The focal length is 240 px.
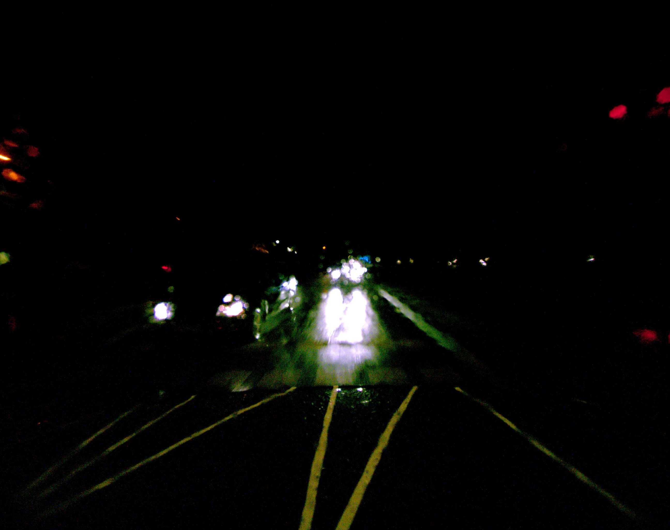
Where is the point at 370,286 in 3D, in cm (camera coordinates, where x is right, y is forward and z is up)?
(201, 1392, -112)

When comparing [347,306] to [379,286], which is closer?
[347,306]

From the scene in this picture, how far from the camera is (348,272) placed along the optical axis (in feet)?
57.3

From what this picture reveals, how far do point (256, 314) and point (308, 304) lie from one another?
4650 mm

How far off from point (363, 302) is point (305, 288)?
747 cm

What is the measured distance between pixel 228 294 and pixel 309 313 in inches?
157

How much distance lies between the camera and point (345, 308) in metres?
8.10

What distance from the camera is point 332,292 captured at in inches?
527

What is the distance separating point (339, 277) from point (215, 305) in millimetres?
13469

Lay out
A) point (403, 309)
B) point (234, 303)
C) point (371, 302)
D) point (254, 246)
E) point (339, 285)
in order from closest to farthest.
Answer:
point (234, 303)
point (403, 309)
point (371, 302)
point (339, 285)
point (254, 246)

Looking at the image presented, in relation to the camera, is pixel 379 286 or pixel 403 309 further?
pixel 379 286

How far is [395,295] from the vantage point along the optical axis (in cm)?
942

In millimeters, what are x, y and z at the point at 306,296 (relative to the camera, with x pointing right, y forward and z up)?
(-1502, 11803, -1471)

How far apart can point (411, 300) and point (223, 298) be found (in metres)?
6.22

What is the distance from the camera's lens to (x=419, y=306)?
24.0 feet

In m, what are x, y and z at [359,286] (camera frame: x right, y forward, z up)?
(1.38, 14.23, -1.13)

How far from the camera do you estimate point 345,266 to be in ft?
58.3

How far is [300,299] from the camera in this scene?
10.9 metres

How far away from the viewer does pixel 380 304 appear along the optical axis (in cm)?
849

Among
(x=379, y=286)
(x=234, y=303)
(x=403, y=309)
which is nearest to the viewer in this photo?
(x=234, y=303)

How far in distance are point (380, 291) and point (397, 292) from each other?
1.81 meters

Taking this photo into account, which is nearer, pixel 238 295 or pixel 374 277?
pixel 238 295

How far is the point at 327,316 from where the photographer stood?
7.22 m
